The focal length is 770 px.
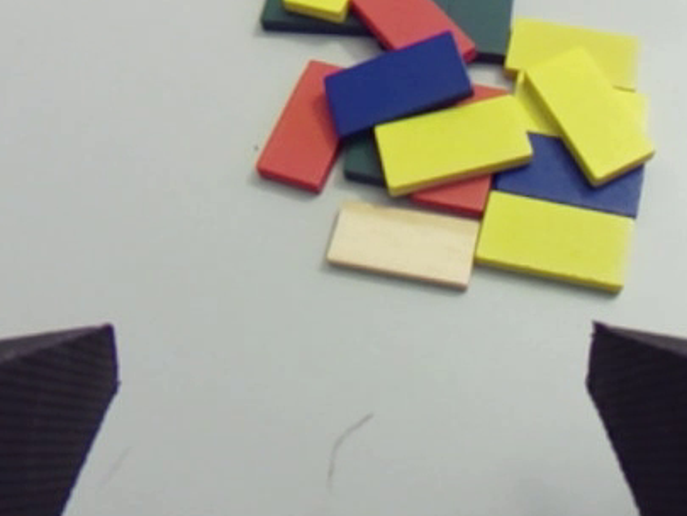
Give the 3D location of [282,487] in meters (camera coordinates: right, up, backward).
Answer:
(-0.016, -0.061, -0.198)

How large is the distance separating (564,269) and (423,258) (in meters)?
0.039

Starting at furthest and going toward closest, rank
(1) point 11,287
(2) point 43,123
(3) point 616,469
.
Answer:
(2) point 43,123 > (1) point 11,287 > (3) point 616,469

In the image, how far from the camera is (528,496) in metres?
0.188

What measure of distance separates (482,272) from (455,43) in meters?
0.068

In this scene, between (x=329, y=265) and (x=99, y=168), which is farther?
(x=99, y=168)

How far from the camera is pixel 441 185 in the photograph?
21.8 cm

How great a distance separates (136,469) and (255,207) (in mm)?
85

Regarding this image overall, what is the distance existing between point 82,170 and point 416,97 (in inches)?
4.43

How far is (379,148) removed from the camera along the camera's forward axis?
22.4cm

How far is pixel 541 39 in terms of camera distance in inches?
9.16

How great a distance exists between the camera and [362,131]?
22.4cm

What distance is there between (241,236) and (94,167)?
0.059 m

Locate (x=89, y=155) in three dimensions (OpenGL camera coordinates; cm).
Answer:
(-8.5, 3.3, -24.7)

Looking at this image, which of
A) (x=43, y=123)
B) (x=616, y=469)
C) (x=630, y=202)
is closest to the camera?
(x=616, y=469)

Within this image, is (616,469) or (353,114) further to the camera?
(353,114)

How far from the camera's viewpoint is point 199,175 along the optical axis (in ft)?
0.778

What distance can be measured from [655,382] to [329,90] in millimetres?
158

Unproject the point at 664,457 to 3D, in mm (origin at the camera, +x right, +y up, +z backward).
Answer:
(40, -26, -89)

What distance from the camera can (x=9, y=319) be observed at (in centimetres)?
22.7

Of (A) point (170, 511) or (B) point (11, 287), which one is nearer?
(A) point (170, 511)

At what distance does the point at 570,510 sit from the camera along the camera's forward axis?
184 mm

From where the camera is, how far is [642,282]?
0.669 feet
